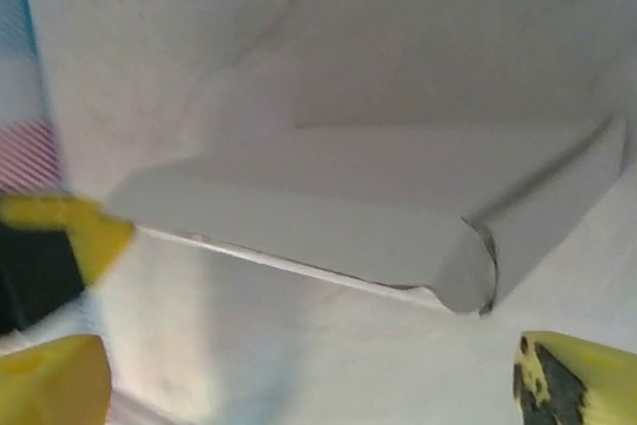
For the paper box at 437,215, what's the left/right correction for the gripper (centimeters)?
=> 3.7 cm right, approximately.
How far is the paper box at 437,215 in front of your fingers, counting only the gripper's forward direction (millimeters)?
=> 66 mm forward.
